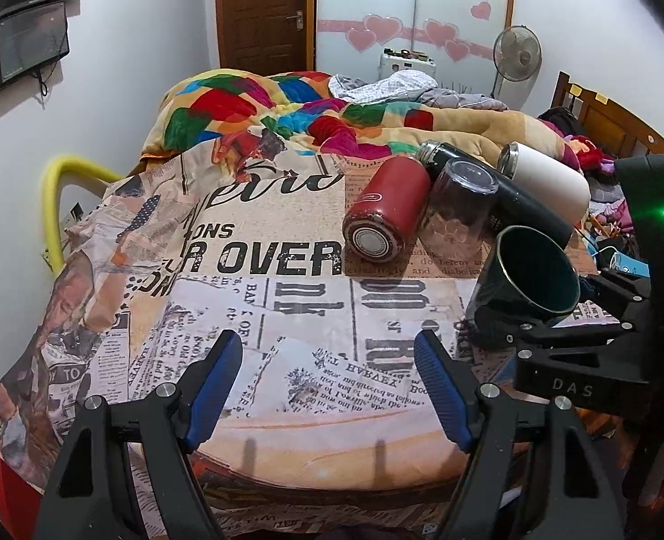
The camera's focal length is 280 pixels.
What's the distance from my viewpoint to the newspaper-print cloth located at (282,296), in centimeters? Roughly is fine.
24 centimeters
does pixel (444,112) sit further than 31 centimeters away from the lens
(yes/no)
Yes
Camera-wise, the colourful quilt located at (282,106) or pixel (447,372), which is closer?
Pixel (447,372)
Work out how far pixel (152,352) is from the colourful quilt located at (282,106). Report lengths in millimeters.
820 millimeters
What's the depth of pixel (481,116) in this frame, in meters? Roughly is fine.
0.59 meters
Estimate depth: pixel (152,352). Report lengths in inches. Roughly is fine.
8 inches
